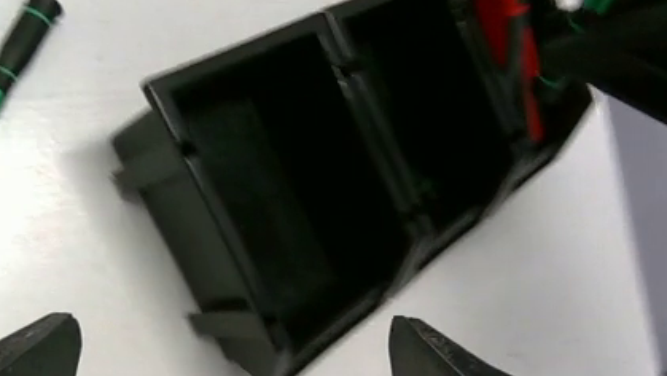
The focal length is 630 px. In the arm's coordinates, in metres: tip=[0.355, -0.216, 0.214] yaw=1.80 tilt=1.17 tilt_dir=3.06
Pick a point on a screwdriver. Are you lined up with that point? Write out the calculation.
Screwdriver: pixel (37, 16)
Where the gripper would land, going straight down: (14, 356)
Offset right in the image ~ -0.008 m (measured parallel to the ground, though from here the point appears right of the landing spot)
Offset up in the image ~ 0.170 m
Image right, in the arm's axes = (cos(yaw), sin(yaw)) = (cos(1.80), sin(1.80)) = (-0.227, 0.974)
Image up, in the arm's axes = (-sin(yaw), cos(yaw)) = (-0.974, -0.227)
Move = offset right * image right + offset up * image up = -0.008 * (-0.227, 0.974) + 0.170 * (-0.974, -0.227) = (-0.164, -0.046) m
Goal = tip + move = (0.355, -0.216) + (-0.164, -0.046) = (0.191, -0.262) m
Length of the move = sqrt((-0.164)**2 + (-0.046)**2) = 0.170 m
Lined up (within 0.02 m)? 0.170 >= 0.02, so no
